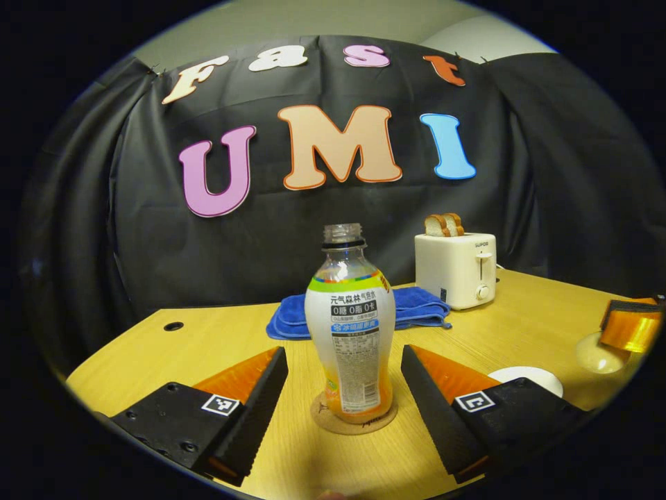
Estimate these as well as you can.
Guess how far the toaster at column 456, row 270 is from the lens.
Approximately 35.4 centimeters.

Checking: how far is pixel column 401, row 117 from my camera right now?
Approximately 57.3 centimeters.

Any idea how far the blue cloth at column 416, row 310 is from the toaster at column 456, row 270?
Approximately 11.1 centimeters.

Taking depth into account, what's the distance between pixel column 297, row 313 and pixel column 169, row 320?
Approximately 34.2 centimeters.

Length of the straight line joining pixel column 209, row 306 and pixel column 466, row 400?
Approximately 67.2 centimeters.

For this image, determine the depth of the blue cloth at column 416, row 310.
Approximately 33.8 centimeters.

